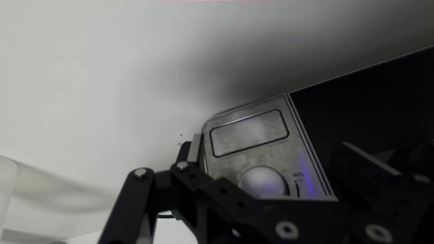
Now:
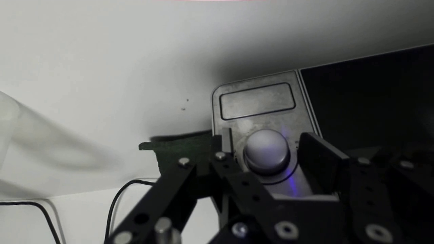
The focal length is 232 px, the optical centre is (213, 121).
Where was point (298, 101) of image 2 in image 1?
[291, 128]
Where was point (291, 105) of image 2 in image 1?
[284, 134]
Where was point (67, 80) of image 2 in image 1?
[57, 134]
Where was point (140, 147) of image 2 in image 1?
hidden
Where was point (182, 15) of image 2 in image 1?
[157, 60]
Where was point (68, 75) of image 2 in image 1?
[57, 130]
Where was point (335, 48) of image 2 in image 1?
[323, 65]
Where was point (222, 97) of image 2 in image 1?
[212, 132]
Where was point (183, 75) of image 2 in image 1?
[171, 113]
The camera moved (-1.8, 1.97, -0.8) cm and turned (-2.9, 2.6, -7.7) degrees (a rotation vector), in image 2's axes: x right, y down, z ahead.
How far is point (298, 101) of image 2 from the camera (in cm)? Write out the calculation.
Match in image 1: (291, 128)
Lens distortion: small
Corrected for the turn = (291, 128) rotated by (2.9, -2.6, 7.7) degrees = (279, 126)
Shift in y = 126 − 101 = 25 px
Pixels from centre = 126 − 121 = 5 px
Depth = (focal length × move down − pixels from centre × move ahead) ÷ shift = (232 × 1.97 − 5 × (-0.8)) ÷ 25 = (457.04 − (-4)) ÷ 25 = 461.04 ÷ 25 = 18.4 cm
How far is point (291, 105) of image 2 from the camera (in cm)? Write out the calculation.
Match in image 1: (284, 134)
Lens distortion: small
Corrected for the turn = (284, 134) rotated by (2.9, -2.6, 7.7) degrees = (271, 131)
Shift in y = 131 − 105 = 26 px
Pixels from centre = 131 − 121 = 10 px
Depth = (focal length × move down − pixels from centre × move ahead) ÷ shift = (232 × 1.97 − 10 × (-0.8)) ÷ 26 = (457.04 − (-8)) ÷ 26 = 465.04 ÷ 26 = 17.9 cm
